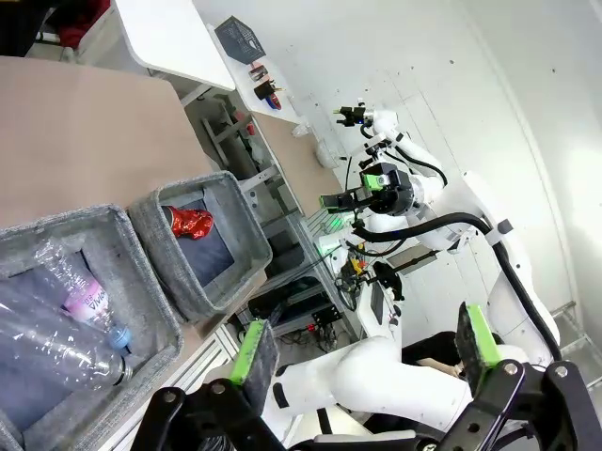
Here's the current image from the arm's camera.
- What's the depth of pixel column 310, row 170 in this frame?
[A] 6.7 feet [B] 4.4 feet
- A
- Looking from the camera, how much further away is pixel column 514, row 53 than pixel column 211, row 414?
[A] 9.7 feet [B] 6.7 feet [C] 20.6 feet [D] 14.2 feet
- B
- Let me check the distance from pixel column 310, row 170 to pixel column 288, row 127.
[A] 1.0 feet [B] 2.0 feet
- A
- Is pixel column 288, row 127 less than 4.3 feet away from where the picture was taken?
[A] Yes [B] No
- B
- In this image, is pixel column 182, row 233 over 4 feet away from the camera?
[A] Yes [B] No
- B
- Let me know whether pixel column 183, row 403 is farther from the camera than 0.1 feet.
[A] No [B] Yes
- B
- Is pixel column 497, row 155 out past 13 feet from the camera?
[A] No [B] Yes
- A
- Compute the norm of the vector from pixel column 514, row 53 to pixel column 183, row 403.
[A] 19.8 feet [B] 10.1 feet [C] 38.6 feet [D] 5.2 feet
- B
